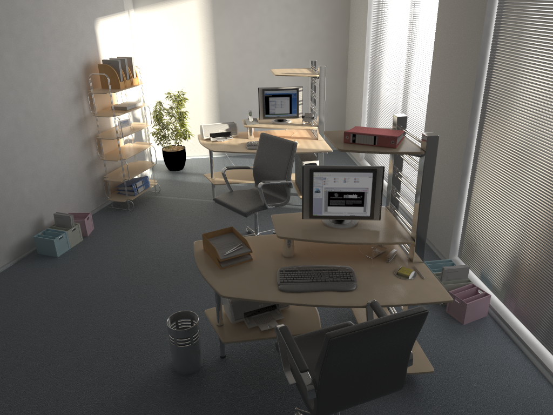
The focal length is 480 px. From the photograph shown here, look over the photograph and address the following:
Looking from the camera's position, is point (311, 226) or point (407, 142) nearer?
point (407, 142)

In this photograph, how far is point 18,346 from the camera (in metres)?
3.50

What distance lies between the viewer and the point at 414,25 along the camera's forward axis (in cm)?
490

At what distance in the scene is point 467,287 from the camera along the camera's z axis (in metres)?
3.77

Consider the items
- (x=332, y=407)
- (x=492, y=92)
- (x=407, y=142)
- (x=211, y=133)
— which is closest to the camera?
(x=332, y=407)

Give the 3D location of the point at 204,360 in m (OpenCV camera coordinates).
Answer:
(-0.50, 1.06, 3.33)

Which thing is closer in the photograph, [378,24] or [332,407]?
[332,407]

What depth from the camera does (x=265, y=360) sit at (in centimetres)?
332

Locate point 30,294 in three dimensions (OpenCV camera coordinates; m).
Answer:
(-2.11, 0.75, 4.10)

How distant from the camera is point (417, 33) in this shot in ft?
16.0

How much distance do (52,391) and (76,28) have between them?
3.68 meters

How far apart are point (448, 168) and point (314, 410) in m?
2.76

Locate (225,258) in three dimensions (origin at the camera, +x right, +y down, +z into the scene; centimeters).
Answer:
(-32, 32, 302)

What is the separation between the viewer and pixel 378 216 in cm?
316

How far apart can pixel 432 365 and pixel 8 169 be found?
3.98 meters

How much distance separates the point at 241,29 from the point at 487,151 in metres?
4.21

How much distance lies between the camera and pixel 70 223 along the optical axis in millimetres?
4824

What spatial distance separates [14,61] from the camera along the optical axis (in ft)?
14.2

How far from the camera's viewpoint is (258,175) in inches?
188

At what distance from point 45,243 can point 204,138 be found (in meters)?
2.08

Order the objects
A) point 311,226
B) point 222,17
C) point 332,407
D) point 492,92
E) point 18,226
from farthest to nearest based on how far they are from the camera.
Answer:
point 222,17, point 18,226, point 492,92, point 311,226, point 332,407

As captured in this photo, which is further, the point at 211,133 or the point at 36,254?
the point at 211,133

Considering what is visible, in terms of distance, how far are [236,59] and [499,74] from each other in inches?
165
